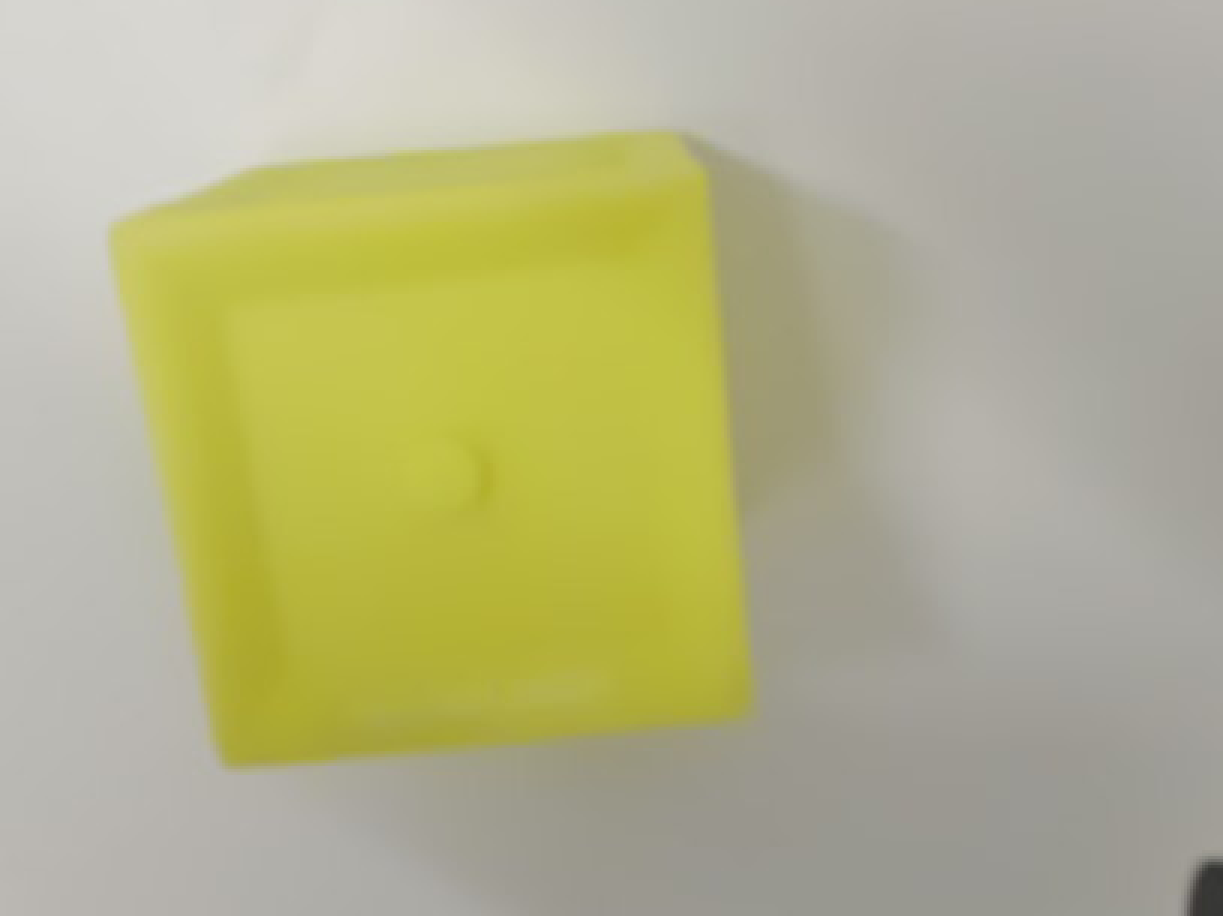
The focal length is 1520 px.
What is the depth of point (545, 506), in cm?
14.7
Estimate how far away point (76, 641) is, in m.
0.207
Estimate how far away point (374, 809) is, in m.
0.213
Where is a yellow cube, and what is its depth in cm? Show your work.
Position in the image: (434, 373)
Edge pixels: (162, 475), (724, 423)
Span in the image = √((724 − 162)² + (475 − 423)²) = 564 px
Physical span ≈ 5.4 cm
Distance = focal length × physical span / span in the image = 1520 × 5.4 / 564 = 14.6 cm
